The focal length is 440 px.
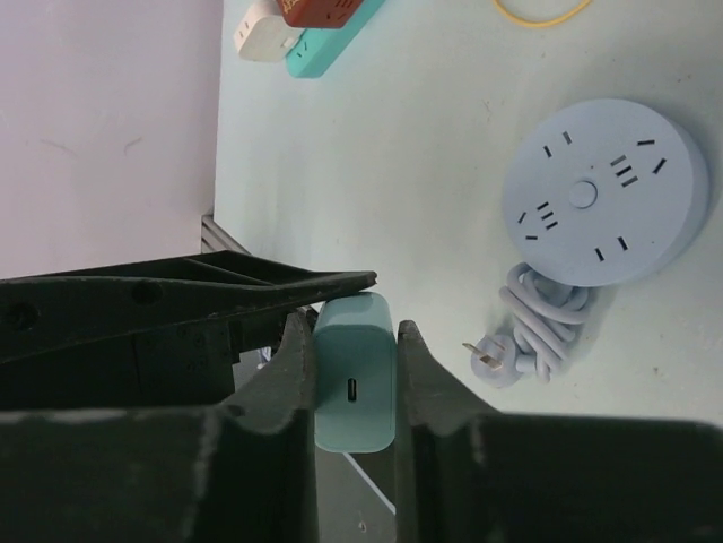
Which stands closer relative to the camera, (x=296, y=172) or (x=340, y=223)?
(x=340, y=223)

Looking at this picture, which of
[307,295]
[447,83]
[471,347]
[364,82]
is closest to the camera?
[307,295]

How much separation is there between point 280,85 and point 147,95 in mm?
260

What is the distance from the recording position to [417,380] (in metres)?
0.092

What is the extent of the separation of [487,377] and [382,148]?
222mm

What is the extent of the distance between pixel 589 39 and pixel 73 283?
0.940ft

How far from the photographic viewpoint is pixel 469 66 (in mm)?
321

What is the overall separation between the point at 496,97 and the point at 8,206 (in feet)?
2.188

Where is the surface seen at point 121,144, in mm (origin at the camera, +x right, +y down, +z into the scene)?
(-373, -198, 666)

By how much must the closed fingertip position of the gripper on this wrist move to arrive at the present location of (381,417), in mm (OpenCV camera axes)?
(6, 26, -16)

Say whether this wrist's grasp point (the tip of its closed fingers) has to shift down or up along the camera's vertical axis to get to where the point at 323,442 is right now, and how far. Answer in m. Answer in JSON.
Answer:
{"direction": "down", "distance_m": 0.035}

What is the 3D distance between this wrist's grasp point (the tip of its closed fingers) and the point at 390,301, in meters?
0.274

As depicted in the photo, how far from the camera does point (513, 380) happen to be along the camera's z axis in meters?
0.303

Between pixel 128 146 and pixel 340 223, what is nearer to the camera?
pixel 340 223

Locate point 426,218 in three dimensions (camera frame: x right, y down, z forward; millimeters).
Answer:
(50, -47, 372)

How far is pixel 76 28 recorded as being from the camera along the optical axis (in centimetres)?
57.8

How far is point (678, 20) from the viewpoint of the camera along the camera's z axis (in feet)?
0.724

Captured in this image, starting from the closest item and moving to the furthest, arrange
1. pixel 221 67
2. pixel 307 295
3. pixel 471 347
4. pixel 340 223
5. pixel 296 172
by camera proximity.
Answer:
pixel 307 295, pixel 471 347, pixel 340 223, pixel 296 172, pixel 221 67

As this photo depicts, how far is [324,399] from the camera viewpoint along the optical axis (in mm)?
133

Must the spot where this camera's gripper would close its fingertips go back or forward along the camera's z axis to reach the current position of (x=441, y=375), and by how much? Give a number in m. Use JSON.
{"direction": "back", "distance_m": 0.056}

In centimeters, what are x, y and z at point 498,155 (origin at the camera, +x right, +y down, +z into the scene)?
(9.3, -8.4, 31.1)

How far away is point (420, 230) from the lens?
38.0 cm

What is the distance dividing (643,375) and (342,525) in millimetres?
419

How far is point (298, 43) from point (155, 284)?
1.192ft

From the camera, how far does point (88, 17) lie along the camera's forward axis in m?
0.580

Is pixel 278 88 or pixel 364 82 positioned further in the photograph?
pixel 278 88

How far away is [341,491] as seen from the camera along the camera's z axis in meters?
0.526
